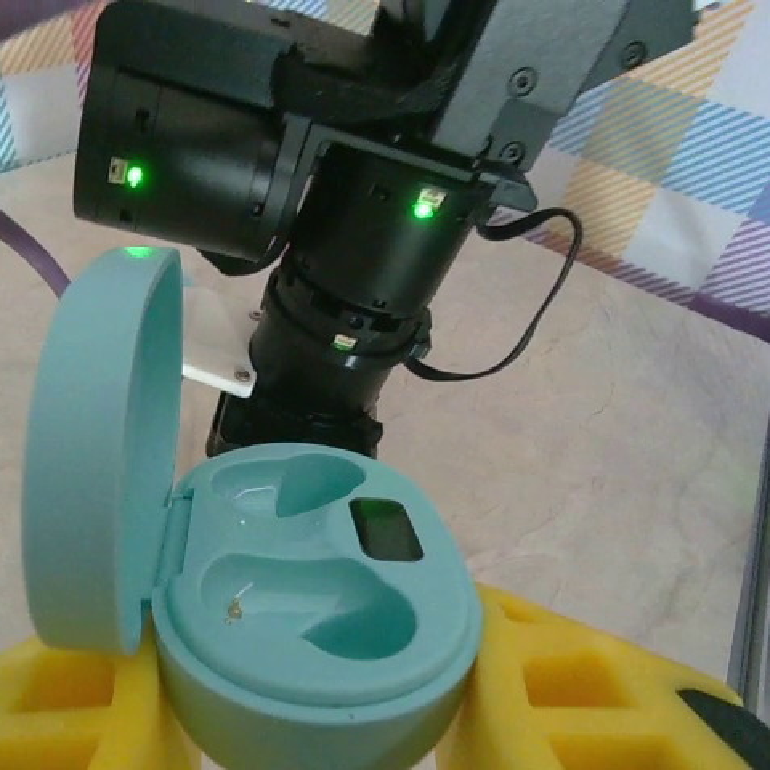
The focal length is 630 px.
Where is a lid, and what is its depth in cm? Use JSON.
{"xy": [103, 432], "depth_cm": 4.9}
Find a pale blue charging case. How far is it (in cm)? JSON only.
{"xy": [313, 650], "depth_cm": 6.2}
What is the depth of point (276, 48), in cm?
16.4
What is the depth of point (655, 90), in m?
0.62
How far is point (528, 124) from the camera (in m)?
0.16
